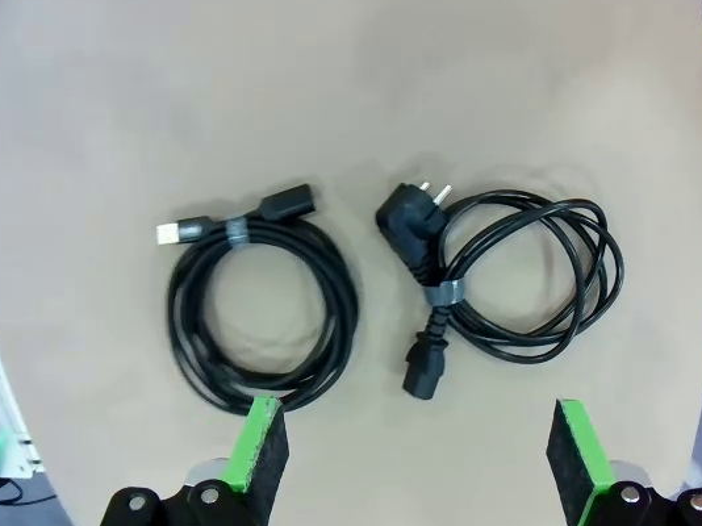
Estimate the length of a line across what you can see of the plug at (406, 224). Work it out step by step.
True size ≈ 3.8 cm
Edges: (377, 214), (438, 235)
Apparent size = √((438 − 377)² + (235 − 214)²) = 65 px
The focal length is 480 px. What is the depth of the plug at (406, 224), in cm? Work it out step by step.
Distance = focal length × true size / apparent size = 480 × 3.8 / 65 = 28.1 cm
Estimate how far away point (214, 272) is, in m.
0.288
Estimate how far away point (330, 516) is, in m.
0.351
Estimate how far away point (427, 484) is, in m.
0.355
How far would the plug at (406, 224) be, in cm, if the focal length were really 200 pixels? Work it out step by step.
Distance = focal length × true size / apparent size = 200 × 3.8 / 65 = 11.7 cm
